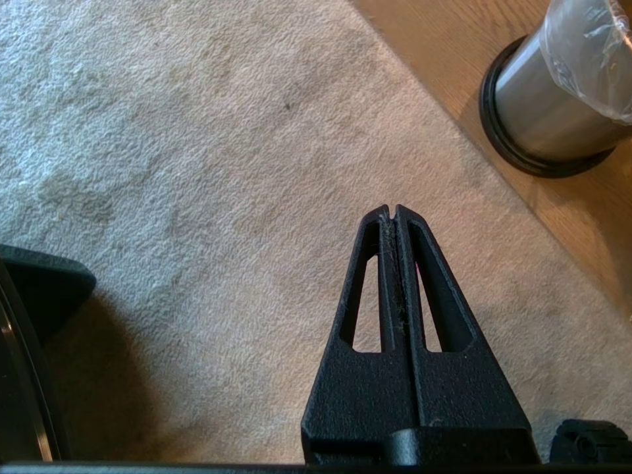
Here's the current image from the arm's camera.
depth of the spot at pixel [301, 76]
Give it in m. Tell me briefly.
The spot at pixel [301, 76] sits 0.691 m from the camera.

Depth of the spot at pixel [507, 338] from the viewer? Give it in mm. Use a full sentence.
From the viewpoint of this photo, the spot at pixel [507, 338] is 635 mm away.

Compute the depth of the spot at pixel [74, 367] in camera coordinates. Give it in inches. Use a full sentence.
Relative to the camera, the spot at pixel [74, 367] sits at a depth of 26.6 in.

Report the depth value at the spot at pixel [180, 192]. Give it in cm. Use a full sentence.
In camera coordinates, the spot at pixel [180, 192] has a depth of 68.6 cm.

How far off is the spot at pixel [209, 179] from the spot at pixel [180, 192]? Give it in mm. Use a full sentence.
The spot at pixel [180, 192] and the spot at pixel [209, 179] are 47 mm apart.

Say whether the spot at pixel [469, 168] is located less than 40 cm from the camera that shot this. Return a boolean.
False

